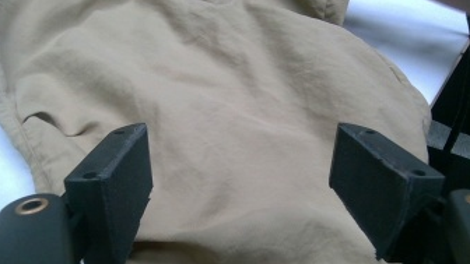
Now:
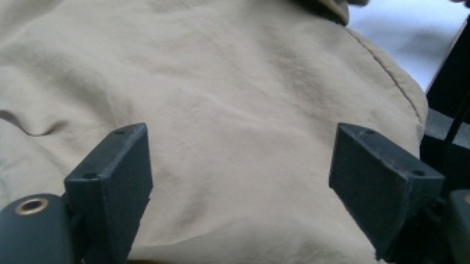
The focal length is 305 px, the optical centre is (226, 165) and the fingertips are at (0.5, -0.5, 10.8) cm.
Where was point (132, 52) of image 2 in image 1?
[155, 62]
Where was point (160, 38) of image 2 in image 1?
[179, 50]
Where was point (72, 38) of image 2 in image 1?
[100, 48]
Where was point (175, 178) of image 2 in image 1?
[199, 173]
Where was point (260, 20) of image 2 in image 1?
[267, 25]
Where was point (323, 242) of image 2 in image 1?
[334, 232]
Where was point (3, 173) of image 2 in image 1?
[45, 167]
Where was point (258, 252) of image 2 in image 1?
[276, 238]
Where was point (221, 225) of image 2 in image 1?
[242, 215]
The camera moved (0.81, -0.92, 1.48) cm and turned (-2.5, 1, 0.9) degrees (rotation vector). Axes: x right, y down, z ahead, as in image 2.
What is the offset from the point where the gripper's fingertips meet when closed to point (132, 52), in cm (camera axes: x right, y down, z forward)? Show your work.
In image 1: (155, 62)
Lens distortion: small
Without the rotation = (155, 62) rotated by (2.5, -1, -0.9) degrees = (146, 48)
Disparity in x = 146 - 132 = 14 px
Pixels from centre = 146 - 226 = -80 px
Depth = (focal length × move right - pixels from centre × move ahead) / disparity = (305 × 0.81 - (-80) × 1.48) / 14 = (247.05 - (-118.4)) / 14 = 365.45 / 14 = 26.1 cm
Right of the camera ≈ -8.2 cm
Down from the camera ≈ -9.8 cm
From the fingertips = (right, down, depth) - fingertips = (-8.2, -9.8, 26.1) - (0.5, -0.5, 10.8) = (-8.7, -9.3, 15.3) cm
Between the fingers? no
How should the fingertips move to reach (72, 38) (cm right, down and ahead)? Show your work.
In image 1: (100, 48)
Lens distortion: small
Without the rotation = (100, 48) rotated by (2.5, -1, -0.9) degrees = (89, 34)
Disparity in x = 89 - 72 = 17 px
Pixels from centre = 89 - 226 = -137 px
Depth = (focal length × move right - pixels from centre × move ahead) / disparity = (305 × 0.81 - (-137) × 1.48) / 17 = (247.05 - (-202.76)) / 17 = 449.81 / 17 = 26.5 cm
Right of the camera ≈ -13.6 cm
Down from the camera ≈ -11.2 cm
From the fingertips = (right, down, depth) - fingertips = (-13.6, -11.2, 26.5) - (0.5, -0.5, 10.8) = (-14.1, -10.7, 15.7) cm
Between the fingers? no
